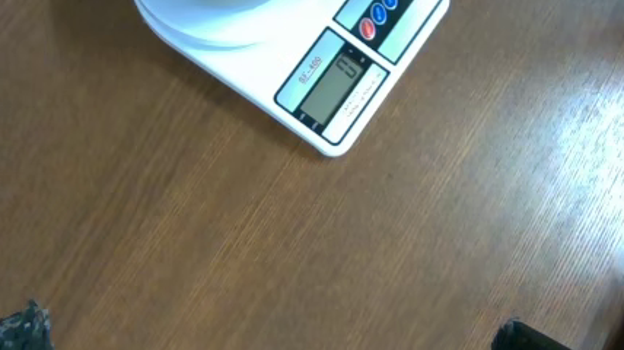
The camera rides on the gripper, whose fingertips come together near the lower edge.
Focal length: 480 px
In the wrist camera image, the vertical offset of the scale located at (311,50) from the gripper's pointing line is 5 mm up.
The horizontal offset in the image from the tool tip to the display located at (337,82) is 41 mm right.
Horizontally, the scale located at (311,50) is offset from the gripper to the right.
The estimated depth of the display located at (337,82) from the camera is 329 mm.
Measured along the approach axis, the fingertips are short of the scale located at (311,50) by 264 mm.
